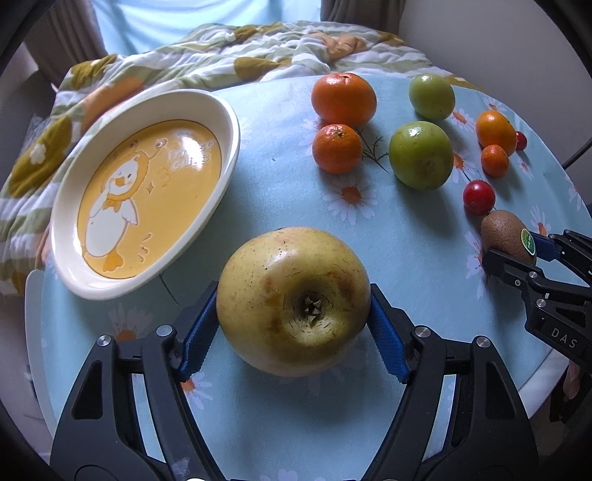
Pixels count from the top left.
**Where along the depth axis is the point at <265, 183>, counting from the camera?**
16.7 cm.

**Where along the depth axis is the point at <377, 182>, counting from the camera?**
16.6 cm.

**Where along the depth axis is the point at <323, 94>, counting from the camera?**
16.3 cm.

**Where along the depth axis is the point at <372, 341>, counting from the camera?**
11.9 cm.

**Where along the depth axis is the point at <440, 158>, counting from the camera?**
12.9 cm.

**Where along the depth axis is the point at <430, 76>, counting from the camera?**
17.0 cm.

